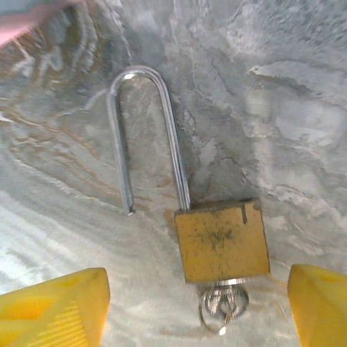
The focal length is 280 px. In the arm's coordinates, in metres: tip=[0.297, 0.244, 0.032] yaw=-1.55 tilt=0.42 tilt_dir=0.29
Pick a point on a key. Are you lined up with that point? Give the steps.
Key: pixel (224, 304)
Spot straight below the gripper: (200, 276)
Offset right in the image ≈ 0.008 m
Offset up in the image ≈ -0.017 m
Image right, in the arm's axes = (cos(yaw), sin(yaw)) = (cos(-1.55), sin(-1.55)) = (0.021, -1.000)
Image up, in the arm's axes = (-sin(yaw), cos(yaw)) = (1.000, 0.021)
Move = offset right × image right + offset up × image up = 0.008 × (0.021, -1.000) + (-0.017) × (1.000, 0.021) = (-0.017, -0.008) m
Target = tip + move = (0.297, 0.244) + (-0.017, -0.008) = (0.280, 0.236) m
Length of the move = √((-0.017)² + (-0.008)²) = 0.019 m
Lined up (within 0.02 m)? 0.019 < 0.02, so yes
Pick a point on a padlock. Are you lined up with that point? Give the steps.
Padlock: pixel (222, 240)
Spot straight below the gripper: (200, 276)
Offset right in the image ≈ 0.007 m
Offset up in the image ≈ 0.013 m
Image right, in the arm's axes = (cos(yaw), sin(yaw)) = (cos(-1.55), sin(-1.55)) = (0.021, -1.000)
Image up, in the arm's axes = (-sin(yaw), cos(yaw)) = (1.000, 0.021)
Move = offset right × image right + offset up × image up = 0.007 × (0.021, -1.000) + 0.013 × (1.000, 0.021) = (0.013, -0.007) m
Target = tip + move = (0.297, 0.244) + (0.013, -0.007) = (0.310, 0.237) m
Length of the move = √(0.013² + (-0.007)²) = 0.015 m
Lined up (within 0.02 m)? 0.015 < 0.02, so yes
